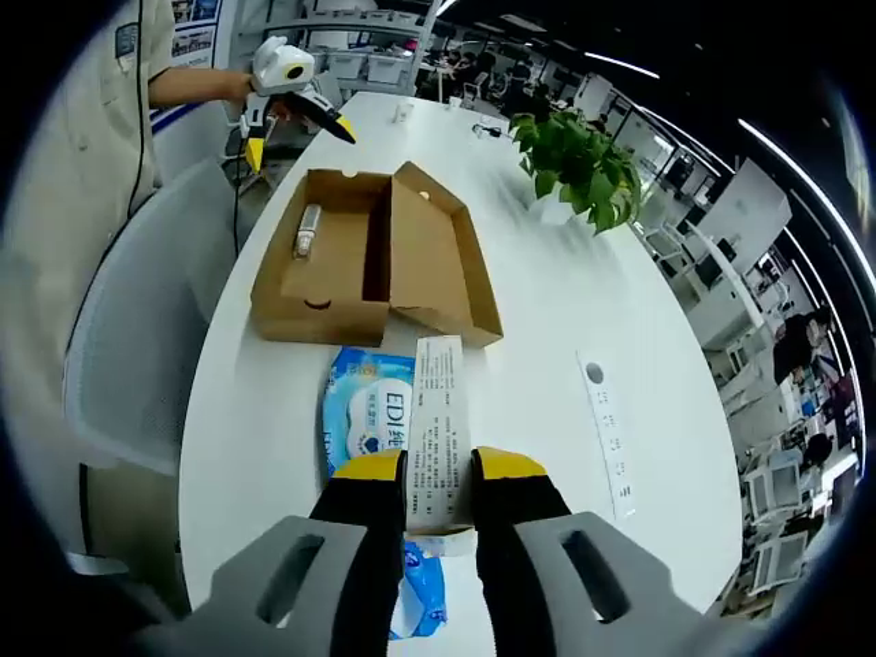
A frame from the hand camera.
Q1. What's the depth to the flat white strip, in inches? Tell me briefly.
A1. About 15 in from the camera.

Q2. Next: the table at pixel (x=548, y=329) or the slim white carton, which is closer to the camera? Answer in a sentence.
A2. The slim white carton is closer.

Q3. Looking at the slim white carton, how wide is it, in inches? Tell me briefly.
A3. Probably around 1 in.

Q4. Is the shoe box nearer the camera than the blue soft pack, or is it the reverse? Answer in a sentence.
A4. The blue soft pack is the nearer one.

